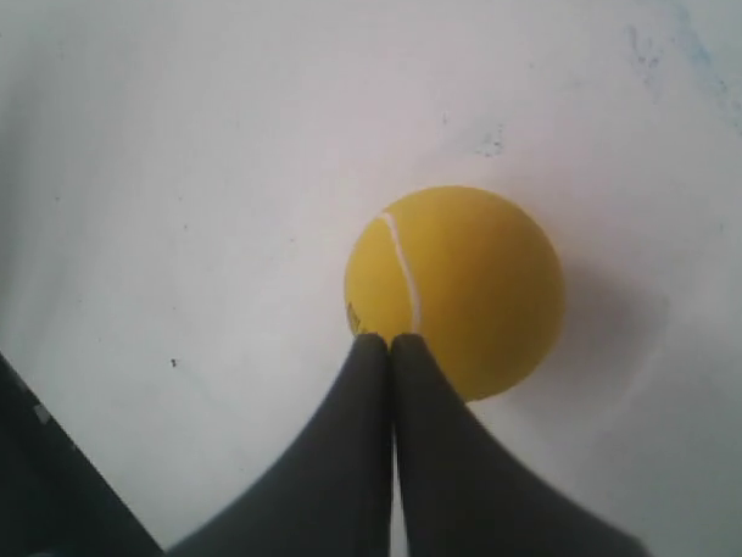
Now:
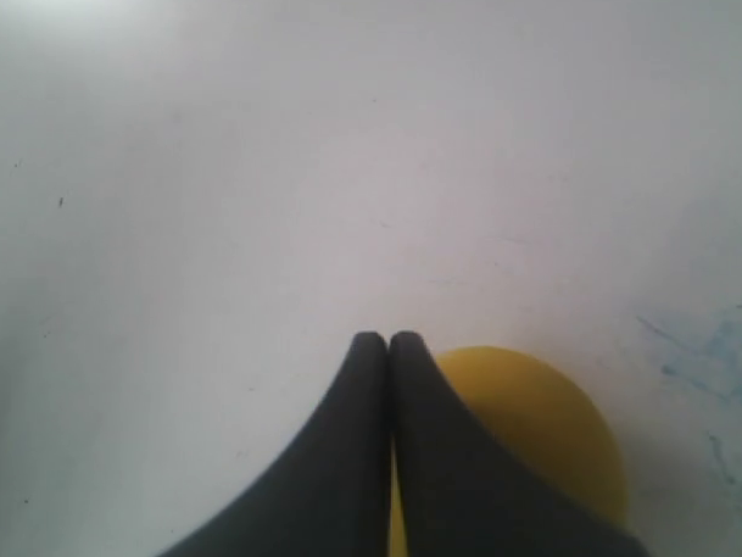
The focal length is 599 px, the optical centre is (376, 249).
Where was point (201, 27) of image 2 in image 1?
out of view
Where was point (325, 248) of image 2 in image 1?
out of view
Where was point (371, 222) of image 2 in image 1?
out of view
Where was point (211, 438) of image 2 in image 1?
[235, 139]
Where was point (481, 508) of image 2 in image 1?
on the gripper
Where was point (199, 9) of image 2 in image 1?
out of view
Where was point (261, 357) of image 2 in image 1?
[275, 66]
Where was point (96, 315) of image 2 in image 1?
[133, 53]
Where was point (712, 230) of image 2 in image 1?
out of view
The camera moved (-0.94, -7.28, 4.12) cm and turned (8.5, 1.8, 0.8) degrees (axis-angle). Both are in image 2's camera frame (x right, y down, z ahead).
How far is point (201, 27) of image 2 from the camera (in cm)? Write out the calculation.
Same point in image 1: out of view, so can't triangulate
Estimated depth ≈ 24.1 cm
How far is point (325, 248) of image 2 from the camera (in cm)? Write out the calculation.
Same point in image 1: out of view, so can't triangulate
Estimated depth ≈ 20.0 cm
